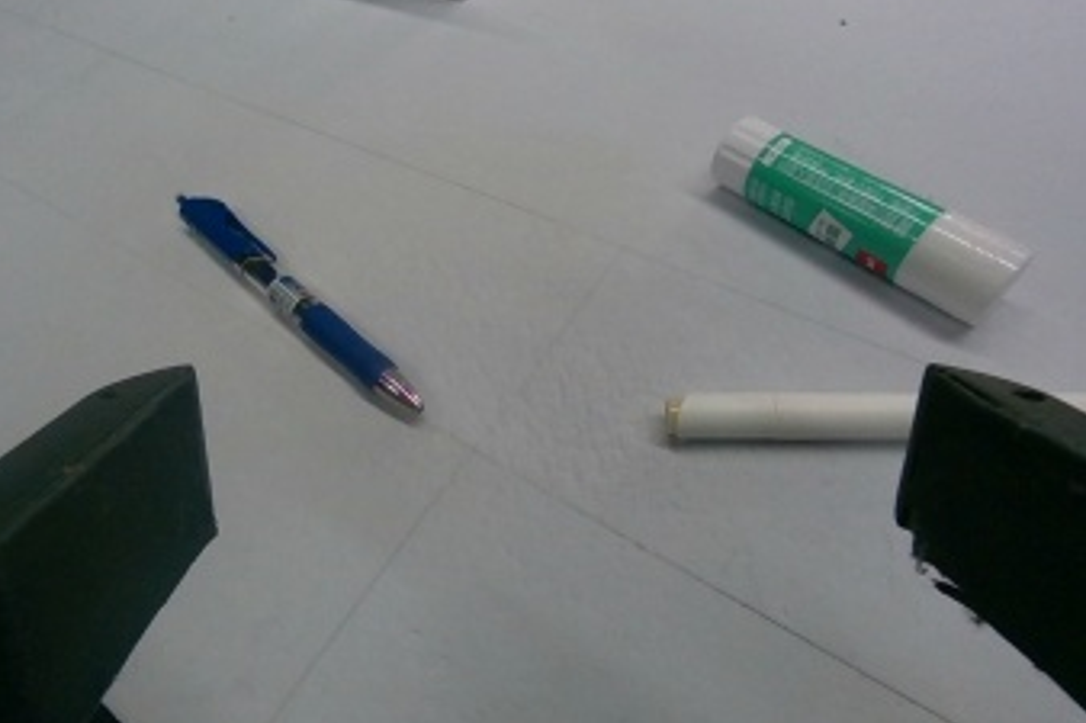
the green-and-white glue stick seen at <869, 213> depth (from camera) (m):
0.21
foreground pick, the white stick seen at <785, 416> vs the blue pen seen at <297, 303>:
white stick
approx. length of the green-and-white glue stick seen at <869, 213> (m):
0.10
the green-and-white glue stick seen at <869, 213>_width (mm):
24
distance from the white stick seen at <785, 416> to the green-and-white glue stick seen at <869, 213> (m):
0.07
